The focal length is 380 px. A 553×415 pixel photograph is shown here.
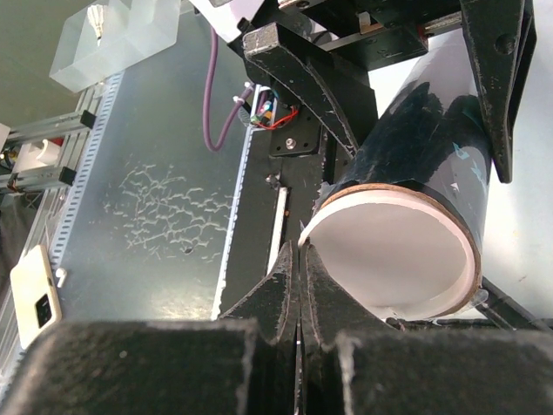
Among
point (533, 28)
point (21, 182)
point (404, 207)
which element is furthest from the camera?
point (21, 182)

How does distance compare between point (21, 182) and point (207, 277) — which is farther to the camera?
point (21, 182)

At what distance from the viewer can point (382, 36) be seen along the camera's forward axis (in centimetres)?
18.7

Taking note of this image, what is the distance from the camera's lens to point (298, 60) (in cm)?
17.2

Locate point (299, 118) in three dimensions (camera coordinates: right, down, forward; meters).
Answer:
(0.031, -0.120, 0.506)

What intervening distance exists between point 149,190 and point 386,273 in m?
0.525

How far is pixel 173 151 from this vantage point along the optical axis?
616 mm

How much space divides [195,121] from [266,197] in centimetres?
21.4

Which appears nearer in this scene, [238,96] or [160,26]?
[238,96]

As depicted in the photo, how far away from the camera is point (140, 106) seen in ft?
2.339

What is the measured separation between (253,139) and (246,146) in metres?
0.014

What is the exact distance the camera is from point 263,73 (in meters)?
0.427

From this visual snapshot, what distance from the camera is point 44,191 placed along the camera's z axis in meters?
0.766

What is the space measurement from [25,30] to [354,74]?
2.260 metres

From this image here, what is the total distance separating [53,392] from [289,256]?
9.6 cm

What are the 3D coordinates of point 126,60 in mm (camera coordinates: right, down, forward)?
(-299, -295, 774)

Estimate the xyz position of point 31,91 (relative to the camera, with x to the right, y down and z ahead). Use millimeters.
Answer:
(-1227, -586, 1967)

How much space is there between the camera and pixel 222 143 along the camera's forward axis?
0.515 meters

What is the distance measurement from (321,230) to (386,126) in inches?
2.62

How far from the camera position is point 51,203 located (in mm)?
735

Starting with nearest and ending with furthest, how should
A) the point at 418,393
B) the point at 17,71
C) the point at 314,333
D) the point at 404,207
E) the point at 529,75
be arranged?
1. the point at 418,393
2. the point at 314,333
3. the point at 404,207
4. the point at 529,75
5. the point at 17,71

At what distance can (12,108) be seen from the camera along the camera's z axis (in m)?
1.910

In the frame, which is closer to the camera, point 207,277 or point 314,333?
point 314,333
